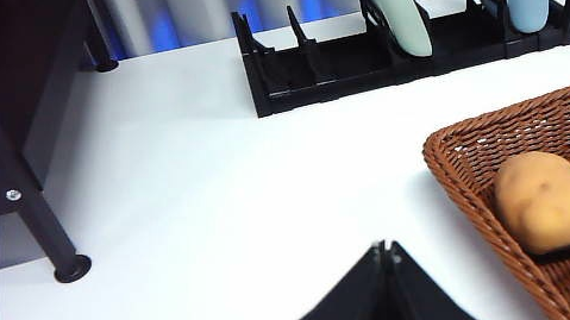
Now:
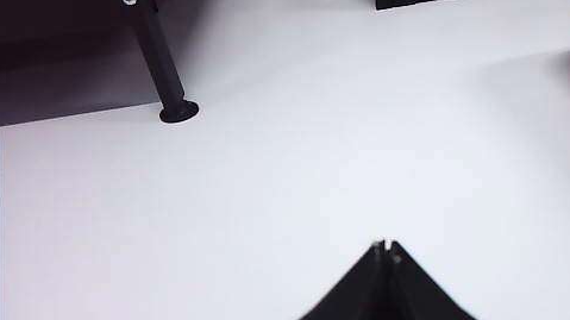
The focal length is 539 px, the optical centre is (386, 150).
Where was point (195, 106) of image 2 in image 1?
[88, 260]
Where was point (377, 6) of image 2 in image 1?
[258, 113]
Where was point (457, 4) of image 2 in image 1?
[331, 107]
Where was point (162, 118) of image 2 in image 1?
[57, 278]
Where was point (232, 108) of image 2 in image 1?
[124, 258]
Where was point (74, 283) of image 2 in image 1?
out of view
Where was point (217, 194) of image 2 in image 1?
out of view
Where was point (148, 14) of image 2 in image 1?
[33, 198]
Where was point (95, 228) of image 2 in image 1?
out of view
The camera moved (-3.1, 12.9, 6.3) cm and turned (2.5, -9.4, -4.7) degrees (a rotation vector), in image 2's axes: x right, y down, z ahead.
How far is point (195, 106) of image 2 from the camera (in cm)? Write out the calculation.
In image 1: (88, 260)
Lens distortion: small
With the camera's turn undone = (88, 260) rotated by (-2.5, 9.4, 4.7) degrees = (185, 256)
Disparity in y = 256 − 106 = 150 px
Pixels from centre = 256 − 150 = 106 px
Depth = (focal length × move down − pixels from centre × move ahead) ÷ disparity = (539 × 12.9 − 106 × 6.3) ÷ 150 = (6953.1 − 667.8) ÷ 150 = 6285.3 ÷ 150 = 41.9 cm
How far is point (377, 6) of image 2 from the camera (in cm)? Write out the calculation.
In image 1: (258, 113)
Lens distortion: small
With the camera's turn undone = (258, 113) rotated by (-2.5, 9.4, 4.7) degrees = (351, 131)
Disparity in y = 131 − 6 = 125 px
Pixels from centre = 131 − 150 = -19 px
Depth = (focal length × move down − pixels from centre × move ahead) ÷ disparity = (539 × 12.9 − (-19) × 6.3) ÷ 125 = (6953.1 − (-119.7)) ÷ 125 = 7072.8 ÷ 125 = 56.6 cm
